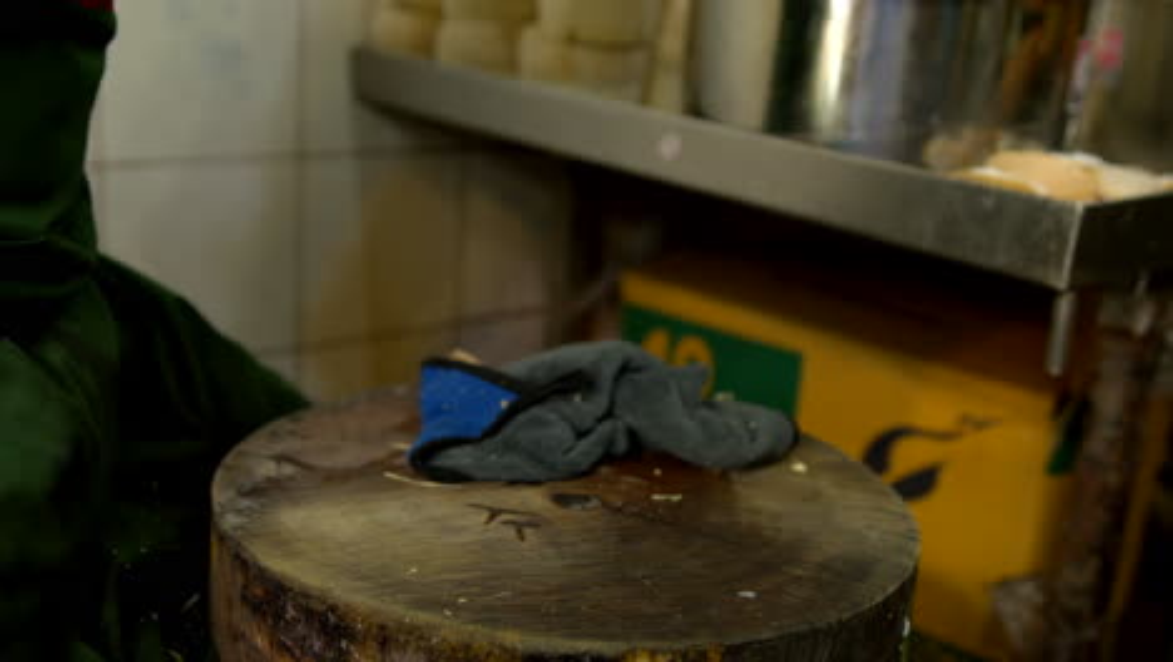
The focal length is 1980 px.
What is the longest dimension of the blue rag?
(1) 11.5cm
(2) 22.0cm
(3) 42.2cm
(2) 22.0cm
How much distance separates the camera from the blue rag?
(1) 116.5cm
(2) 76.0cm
(1) 116.5cm
